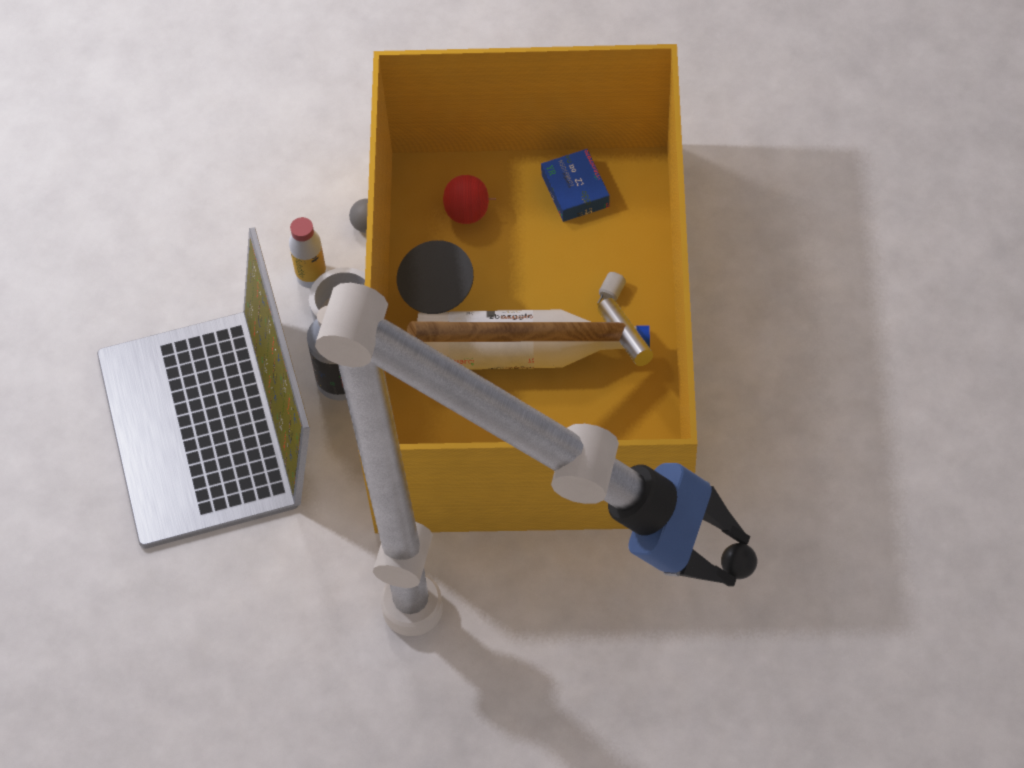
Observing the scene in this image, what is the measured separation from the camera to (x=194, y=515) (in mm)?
2801

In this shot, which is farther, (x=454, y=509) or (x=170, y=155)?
(x=170, y=155)

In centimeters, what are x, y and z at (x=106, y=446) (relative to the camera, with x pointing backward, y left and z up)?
(-287.0, 52.8, -8.1)

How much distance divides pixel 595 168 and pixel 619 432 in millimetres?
401

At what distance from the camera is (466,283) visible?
2873mm

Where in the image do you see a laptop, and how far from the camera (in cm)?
(209,419), 287.0 cm

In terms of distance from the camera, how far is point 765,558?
108.50 inches

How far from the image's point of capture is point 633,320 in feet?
9.633

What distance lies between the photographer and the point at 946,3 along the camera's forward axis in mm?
3194

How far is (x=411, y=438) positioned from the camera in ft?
9.374

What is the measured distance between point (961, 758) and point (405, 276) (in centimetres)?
93.4

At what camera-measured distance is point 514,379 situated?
2.897 m

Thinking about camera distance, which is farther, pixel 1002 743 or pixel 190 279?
pixel 190 279

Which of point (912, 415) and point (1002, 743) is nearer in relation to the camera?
point (1002, 743)

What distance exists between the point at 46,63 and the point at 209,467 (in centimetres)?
73.5

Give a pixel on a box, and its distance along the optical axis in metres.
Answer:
[575, 185], 3.015 metres

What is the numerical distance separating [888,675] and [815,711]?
0.102m

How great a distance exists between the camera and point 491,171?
3.068m

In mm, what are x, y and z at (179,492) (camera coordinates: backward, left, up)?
(-2819, 426, -139)
